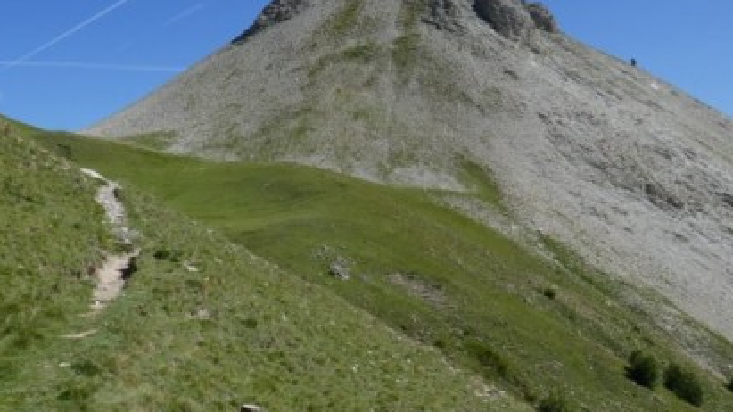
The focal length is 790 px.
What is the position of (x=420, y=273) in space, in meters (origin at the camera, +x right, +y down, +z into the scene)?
(4.31, 5.72, 66.41)

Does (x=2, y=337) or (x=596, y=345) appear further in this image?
(x=596, y=345)

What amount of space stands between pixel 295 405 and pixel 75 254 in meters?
11.1

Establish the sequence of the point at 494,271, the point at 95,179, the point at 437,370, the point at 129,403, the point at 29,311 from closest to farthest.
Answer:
the point at 129,403
the point at 29,311
the point at 437,370
the point at 95,179
the point at 494,271

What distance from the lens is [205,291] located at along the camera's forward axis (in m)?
31.0

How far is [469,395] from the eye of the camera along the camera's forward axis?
3525cm

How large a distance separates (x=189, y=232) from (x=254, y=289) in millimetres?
8088

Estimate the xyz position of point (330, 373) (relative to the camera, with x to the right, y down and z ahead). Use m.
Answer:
(-1.37, 6.30, 29.29)

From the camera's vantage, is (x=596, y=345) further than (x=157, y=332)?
Yes

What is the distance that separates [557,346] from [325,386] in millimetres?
39541

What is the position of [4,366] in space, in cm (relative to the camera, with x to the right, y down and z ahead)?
(-977, 432, 2018)

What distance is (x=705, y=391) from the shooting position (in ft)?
239

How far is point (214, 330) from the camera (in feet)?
91.0

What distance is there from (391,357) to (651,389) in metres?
38.1

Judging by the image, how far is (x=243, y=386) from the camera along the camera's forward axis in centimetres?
2437

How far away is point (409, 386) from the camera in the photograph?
105ft

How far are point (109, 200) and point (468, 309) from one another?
31628 mm

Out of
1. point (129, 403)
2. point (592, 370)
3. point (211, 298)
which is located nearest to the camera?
point (129, 403)

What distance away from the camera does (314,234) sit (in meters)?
67.5

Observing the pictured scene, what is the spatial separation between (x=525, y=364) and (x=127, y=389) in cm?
4103

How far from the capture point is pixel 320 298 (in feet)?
130

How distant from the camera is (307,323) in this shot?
3379 centimetres

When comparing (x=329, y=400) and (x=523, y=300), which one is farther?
(x=523, y=300)
